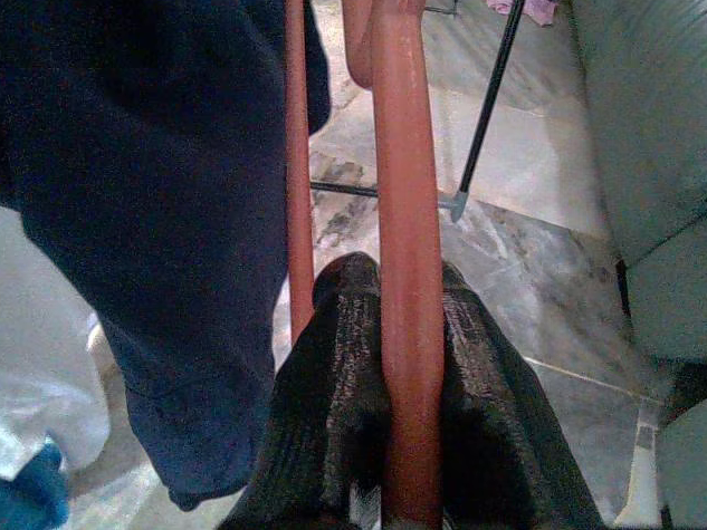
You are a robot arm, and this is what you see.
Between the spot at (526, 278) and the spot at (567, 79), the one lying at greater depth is the spot at (567, 79).
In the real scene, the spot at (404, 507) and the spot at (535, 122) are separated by 1.112 m, point to point.
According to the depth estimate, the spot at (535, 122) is 1.029 m from the camera.
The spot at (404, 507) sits 0.061 m from the camera.
